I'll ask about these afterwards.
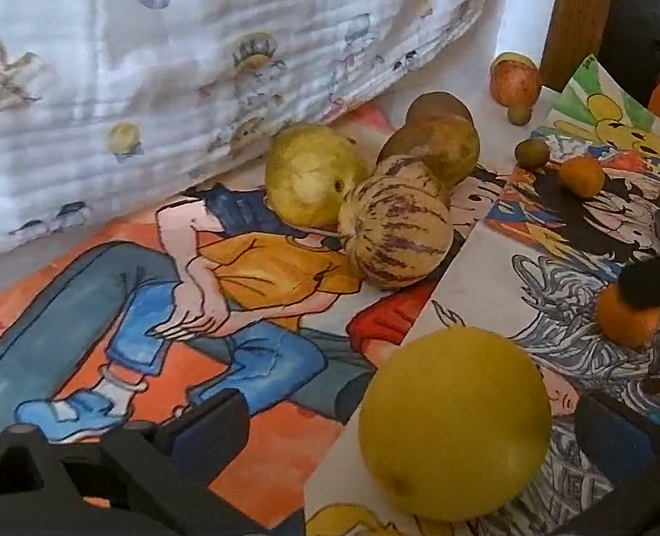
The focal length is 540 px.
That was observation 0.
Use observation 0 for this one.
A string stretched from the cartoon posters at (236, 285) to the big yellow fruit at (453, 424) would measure 13.4 cm.
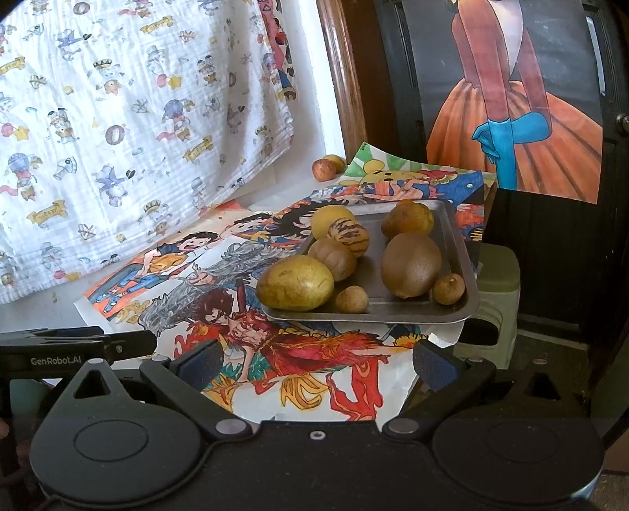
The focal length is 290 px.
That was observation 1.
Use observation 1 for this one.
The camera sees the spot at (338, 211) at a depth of 37.8 cm.
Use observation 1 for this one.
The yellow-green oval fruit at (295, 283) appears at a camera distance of 25.4 cm.
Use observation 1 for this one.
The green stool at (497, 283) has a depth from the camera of 67.1 cm.
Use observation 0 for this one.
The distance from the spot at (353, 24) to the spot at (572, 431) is 25.9 cm.
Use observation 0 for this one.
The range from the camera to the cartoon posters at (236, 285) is 23.7 cm.
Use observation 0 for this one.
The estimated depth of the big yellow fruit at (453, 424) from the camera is 12.9 cm.
